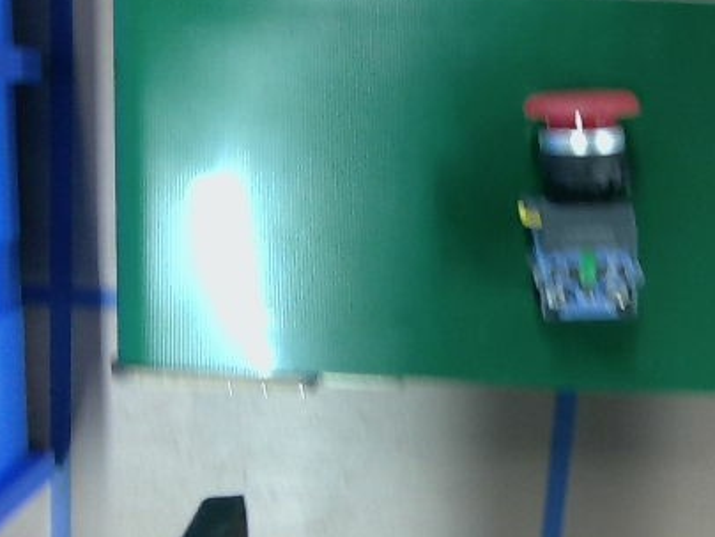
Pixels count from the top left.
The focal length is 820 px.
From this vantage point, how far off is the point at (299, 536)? around 41.3 cm
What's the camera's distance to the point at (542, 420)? around 38.9 cm
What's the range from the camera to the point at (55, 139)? around 38.6 cm
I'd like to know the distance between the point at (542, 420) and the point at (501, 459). around 2.7 cm
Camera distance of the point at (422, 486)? around 40.2 cm
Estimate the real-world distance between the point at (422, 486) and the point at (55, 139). around 23.5 cm
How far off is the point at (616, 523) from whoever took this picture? around 39.5 cm
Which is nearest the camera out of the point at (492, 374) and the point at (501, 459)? the point at (492, 374)
